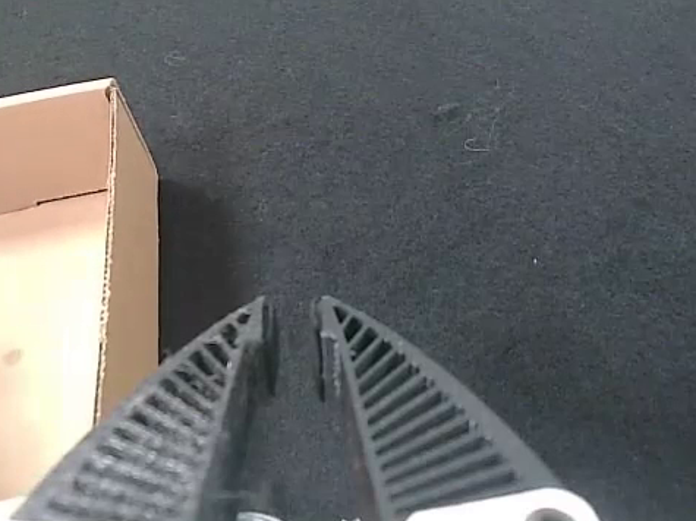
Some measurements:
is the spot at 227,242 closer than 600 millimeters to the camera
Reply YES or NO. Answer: YES
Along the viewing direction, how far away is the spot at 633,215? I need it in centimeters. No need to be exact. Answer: 23 centimeters
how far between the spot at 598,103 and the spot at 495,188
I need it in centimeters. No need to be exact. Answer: 6 centimeters
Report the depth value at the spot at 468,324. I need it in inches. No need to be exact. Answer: 8 inches
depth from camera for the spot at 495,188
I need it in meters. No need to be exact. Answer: 0.25 meters
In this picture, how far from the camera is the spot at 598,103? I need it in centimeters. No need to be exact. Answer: 26 centimeters
